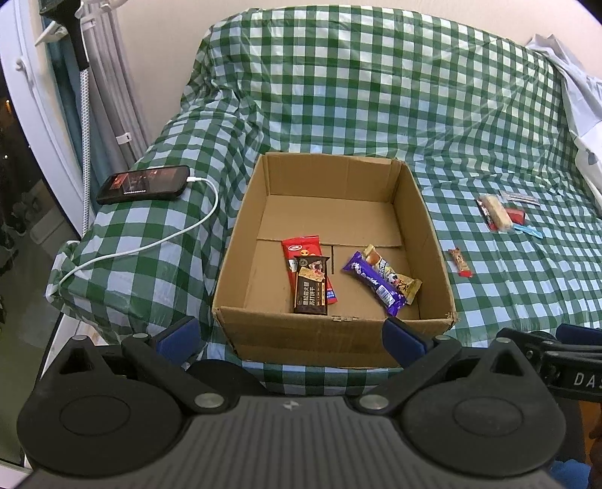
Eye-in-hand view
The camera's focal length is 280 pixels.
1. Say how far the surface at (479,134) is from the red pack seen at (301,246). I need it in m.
roughly 0.694 m
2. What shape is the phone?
A flat rectangle with rounded corners
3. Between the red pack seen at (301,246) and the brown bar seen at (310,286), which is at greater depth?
the red pack
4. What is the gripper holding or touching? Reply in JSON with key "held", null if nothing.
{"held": null}
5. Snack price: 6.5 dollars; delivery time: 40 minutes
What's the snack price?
6.5 dollars
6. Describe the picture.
An open cardboard box with several wrapped snacks inside sits on a green and white checked cover, with a phone plugged into a white cable to its left and a black gripper in front.
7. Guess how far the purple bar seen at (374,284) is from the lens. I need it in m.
The purple bar seen at (374,284) sits about 0.397 m away.
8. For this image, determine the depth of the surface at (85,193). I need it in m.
Depth: 0.630 m.
